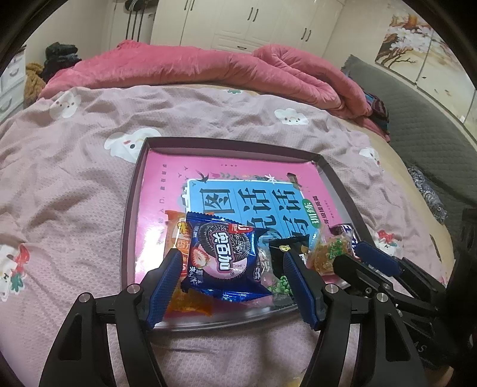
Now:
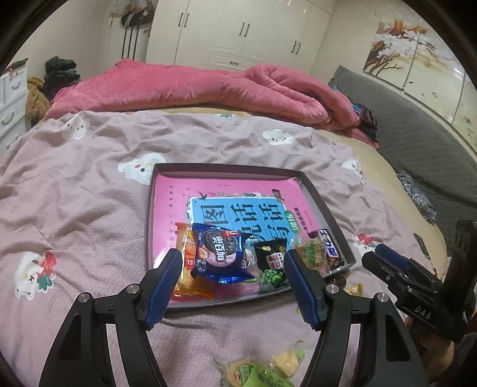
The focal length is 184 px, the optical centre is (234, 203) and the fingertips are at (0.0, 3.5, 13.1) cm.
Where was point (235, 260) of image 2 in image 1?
[246, 268]
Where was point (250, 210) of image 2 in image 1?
[262, 196]
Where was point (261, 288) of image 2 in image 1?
[275, 300]
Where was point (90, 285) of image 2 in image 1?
[60, 288]
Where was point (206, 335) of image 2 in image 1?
[203, 360]
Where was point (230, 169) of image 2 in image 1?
[238, 146]
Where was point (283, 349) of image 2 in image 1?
[297, 372]
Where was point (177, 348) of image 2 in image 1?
[165, 375]
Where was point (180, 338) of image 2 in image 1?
[168, 364]
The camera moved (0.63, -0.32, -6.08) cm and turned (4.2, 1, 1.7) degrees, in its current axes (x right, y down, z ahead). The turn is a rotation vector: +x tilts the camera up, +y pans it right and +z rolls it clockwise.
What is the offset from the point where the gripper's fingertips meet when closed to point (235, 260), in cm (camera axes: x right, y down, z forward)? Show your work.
Match in image 1: (246, 268)
Lens distortion: small
With the camera's turn undone = (246, 268) rotated by (-4.2, -1, -1.7) degrees = (245, 283)
Shift in y = 283 − 260 = 23 px
Pixels from centre = 283 − 203 = 80 px
Depth = (focal length × move down − pixels from centre × move ahead) / shift = (184 × (-0.32) − 80 × (-6.08)) / 23 = (-58.88 − (-486.4)) / 23 = 427.52 / 23 = 18.6 cm
Right of the camera = (x − centre x) × depth / focal length = (235 − 234) × 18.6 / 184 = 0.1 cm
Down from the camera = (y − centre y) × depth / focal length = (260 − 203) × 18.6 / 184 = 5.8 cm
Offset = (right, down, depth) − fingertips = (0.1, 5.8, 18.6) − (0.0, 3.5, 13.1) = (0.1, 2.3, 5.5) cm
Is that point where the fingertips would close? no
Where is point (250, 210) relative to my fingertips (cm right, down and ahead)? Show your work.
Match in image 1: (262, 196)
Lens distortion: small
With the camera's turn undone = (262, 196) rotated by (-4.2, -1, -1.7) degrees = (259, 209)
Shift in x = 259 − 250 = 9 px, too small to triangulate
Depth ≈ 30.3 cm
Right of the camera ≈ 2.5 cm
Down from the camera ≈ 1.0 cm
Offset = (right, down, depth) − fingertips = (2.5, 1.0, 30.3) − (0.0, 3.5, 13.1) = (2.5, -2.5, 17.2) cm
Is that point where the fingertips would close? no
